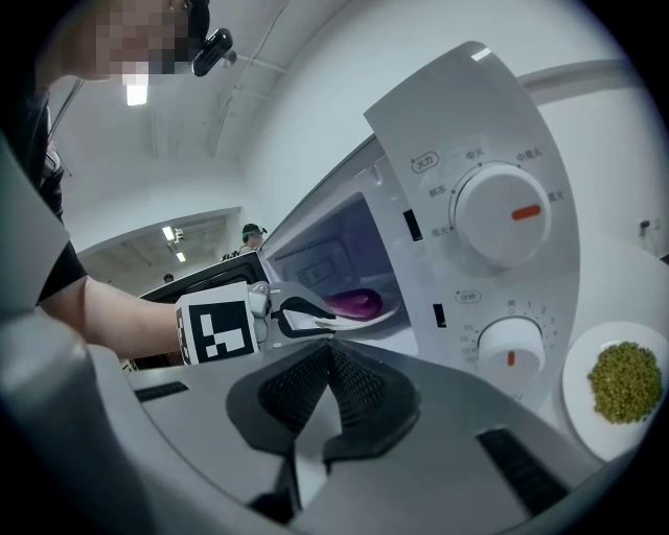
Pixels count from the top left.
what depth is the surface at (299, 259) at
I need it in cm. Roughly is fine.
41

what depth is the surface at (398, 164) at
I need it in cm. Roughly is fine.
7

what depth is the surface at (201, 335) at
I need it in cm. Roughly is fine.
10

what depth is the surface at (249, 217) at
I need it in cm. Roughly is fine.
231

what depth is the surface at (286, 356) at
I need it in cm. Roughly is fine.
8

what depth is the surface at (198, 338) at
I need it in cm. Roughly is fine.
10

